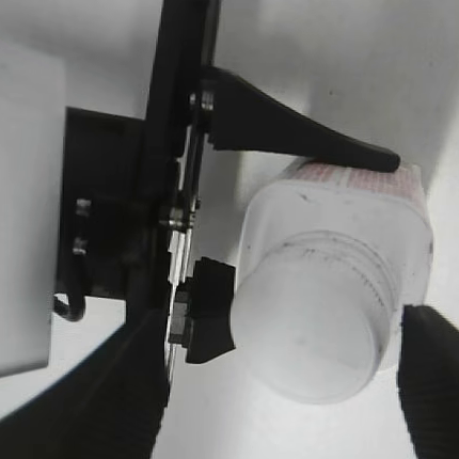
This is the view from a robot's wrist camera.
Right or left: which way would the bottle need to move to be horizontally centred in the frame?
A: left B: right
A
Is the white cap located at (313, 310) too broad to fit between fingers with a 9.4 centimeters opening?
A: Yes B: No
B
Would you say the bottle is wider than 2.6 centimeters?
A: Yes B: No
A
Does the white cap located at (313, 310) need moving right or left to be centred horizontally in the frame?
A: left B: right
A
